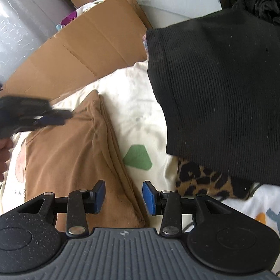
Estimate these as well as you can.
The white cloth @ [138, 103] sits 12.8 inches from the camera.
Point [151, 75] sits 6.6 inches from the camera.
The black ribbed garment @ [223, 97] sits 5.5 inches from the camera.
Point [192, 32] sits 6.9 inches from the camera.
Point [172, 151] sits 7.9 inches from the camera.
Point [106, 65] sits 17.8 inches from the camera.
